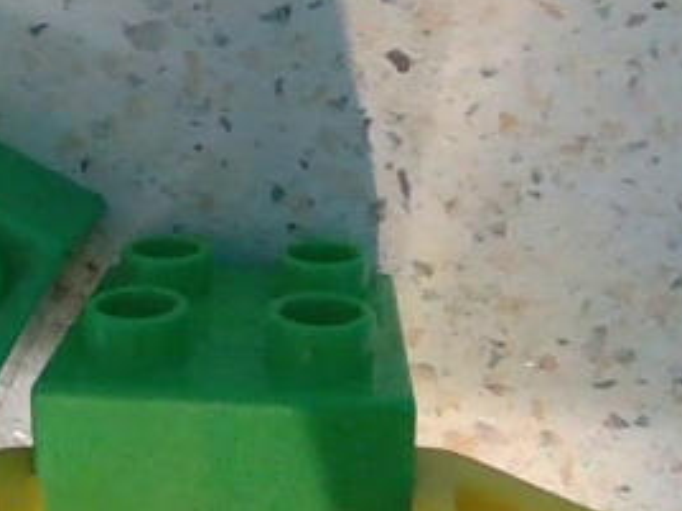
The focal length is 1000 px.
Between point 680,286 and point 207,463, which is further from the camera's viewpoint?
point 680,286

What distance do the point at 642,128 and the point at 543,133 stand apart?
0.01 m

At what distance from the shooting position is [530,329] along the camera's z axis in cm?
11.6

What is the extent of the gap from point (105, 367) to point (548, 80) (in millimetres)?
56

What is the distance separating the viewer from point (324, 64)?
0.11 meters

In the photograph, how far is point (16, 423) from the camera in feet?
0.39

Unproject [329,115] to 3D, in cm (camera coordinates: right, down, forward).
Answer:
(-0.1, -1.5, 10.9)

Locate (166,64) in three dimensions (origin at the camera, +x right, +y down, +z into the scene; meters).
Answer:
(-0.019, -0.021, 0.106)

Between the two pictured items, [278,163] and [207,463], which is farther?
[278,163]

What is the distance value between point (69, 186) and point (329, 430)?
44mm

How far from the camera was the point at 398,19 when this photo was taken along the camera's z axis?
106 mm

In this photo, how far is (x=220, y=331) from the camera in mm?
94

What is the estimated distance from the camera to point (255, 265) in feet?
0.37

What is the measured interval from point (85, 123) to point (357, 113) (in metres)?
0.03

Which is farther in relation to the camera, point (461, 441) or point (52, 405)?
point (461, 441)

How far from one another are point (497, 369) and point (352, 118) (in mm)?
33

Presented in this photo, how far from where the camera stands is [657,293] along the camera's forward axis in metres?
0.12

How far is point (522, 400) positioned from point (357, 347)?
0.04m

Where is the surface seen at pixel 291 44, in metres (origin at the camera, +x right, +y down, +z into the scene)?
(-0.005, -0.023, 0.106)

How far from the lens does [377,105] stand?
0.355 ft

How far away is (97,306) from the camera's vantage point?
0.292 feet
